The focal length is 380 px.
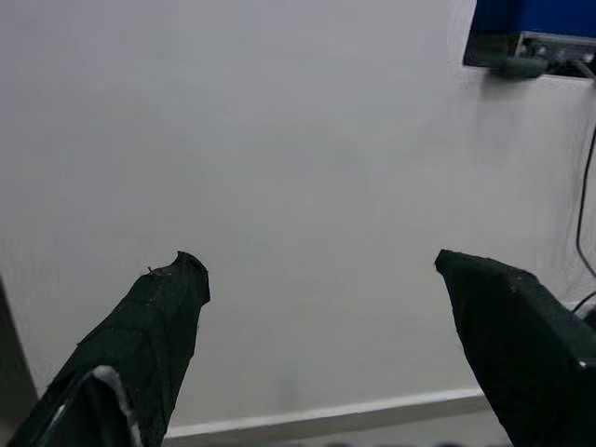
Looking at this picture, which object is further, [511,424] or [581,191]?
[581,191]

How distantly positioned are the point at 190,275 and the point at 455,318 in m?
0.069

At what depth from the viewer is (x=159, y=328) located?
72 mm

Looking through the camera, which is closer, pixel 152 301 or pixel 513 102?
pixel 152 301

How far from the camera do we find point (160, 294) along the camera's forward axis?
7.8cm

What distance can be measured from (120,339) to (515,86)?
0.763 metres

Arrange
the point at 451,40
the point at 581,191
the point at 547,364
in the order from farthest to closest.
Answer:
the point at 581,191 > the point at 451,40 > the point at 547,364

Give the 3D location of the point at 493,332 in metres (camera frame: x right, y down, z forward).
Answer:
(0.041, 0.023, 0.080)

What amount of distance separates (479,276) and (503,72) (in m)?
0.651

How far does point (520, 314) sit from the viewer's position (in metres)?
0.072

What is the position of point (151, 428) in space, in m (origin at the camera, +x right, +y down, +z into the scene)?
(-0.028, 0.039, 0.071)

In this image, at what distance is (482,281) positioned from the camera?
0.278ft

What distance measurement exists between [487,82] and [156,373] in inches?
28.36

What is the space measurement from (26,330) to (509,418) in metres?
0.810

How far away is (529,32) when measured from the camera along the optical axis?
61.6cm

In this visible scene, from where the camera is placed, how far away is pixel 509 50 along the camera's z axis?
605 millimetres

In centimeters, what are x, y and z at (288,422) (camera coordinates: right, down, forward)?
(-3.1, 47.3, 89.4)

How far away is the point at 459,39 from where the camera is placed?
602mm

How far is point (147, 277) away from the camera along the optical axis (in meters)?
0.084

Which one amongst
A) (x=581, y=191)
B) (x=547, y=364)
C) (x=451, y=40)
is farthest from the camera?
(x=581, y=191)

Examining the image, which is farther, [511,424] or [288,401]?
[288,401]

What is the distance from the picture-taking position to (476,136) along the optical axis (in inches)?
26.82
